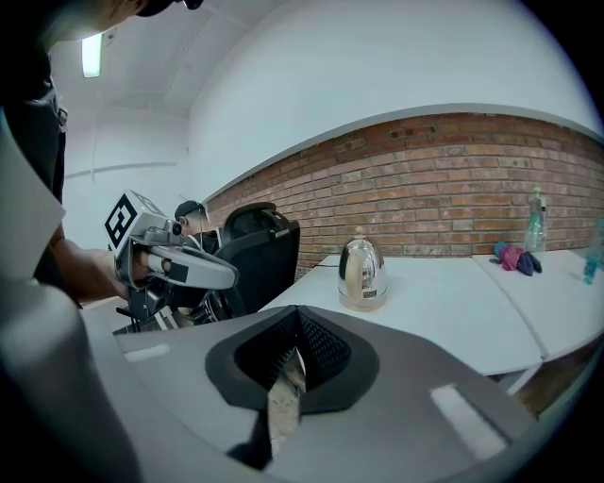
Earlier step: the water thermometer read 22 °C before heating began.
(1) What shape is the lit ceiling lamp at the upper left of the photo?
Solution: A long rectangle
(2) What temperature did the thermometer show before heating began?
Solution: 22 °C
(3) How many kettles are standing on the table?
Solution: There is one kettle on the table.
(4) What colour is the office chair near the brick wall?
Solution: The office chair is black.
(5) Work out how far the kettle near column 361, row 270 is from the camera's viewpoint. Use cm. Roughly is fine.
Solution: 36 cm
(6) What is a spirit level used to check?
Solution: A spirit level is used to check whether a surface is perfectly horizontal or vertical.
